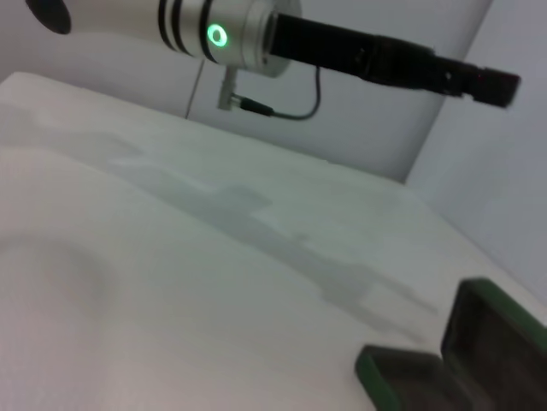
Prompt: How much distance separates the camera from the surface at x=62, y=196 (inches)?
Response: approximately 16.3 in

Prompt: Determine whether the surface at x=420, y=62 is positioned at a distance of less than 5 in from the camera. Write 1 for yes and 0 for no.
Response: 0

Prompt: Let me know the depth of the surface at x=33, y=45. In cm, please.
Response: approximately 66.1 cm

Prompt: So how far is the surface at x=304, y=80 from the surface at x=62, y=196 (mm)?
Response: approximately 440 mm

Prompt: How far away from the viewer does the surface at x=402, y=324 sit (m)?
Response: approximately 0.411 m

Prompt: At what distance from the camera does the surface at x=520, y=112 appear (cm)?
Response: approximately 66.3 cm

